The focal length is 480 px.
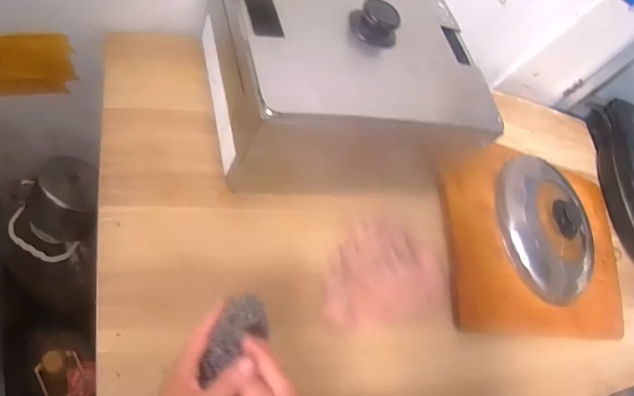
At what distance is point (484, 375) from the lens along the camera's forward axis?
0.588m

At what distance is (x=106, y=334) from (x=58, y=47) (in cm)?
46.2

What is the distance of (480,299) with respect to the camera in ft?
2.090

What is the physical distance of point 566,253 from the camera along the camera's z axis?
0.770 m

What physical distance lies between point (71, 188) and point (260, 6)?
48.1 cm

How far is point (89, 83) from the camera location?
29.12 inches

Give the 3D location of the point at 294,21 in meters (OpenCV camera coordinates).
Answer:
(-0.015, -0.191, 0.498)

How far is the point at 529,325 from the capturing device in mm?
645

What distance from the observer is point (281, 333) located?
532 millimetres

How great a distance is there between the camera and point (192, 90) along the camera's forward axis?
24.00 inches

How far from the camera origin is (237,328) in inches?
15.85

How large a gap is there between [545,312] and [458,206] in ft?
0.699

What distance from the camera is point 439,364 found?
574mm

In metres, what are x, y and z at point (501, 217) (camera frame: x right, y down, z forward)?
(0.294, 0.020, 0.717)

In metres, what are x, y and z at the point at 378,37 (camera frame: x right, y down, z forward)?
(0.078, -0.182, 0.527)
